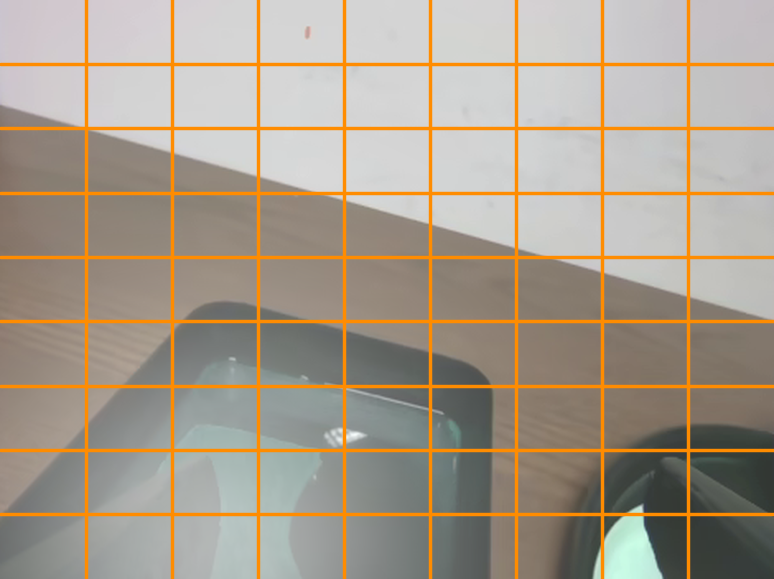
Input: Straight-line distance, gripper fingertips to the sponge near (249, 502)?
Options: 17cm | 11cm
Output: 17cm
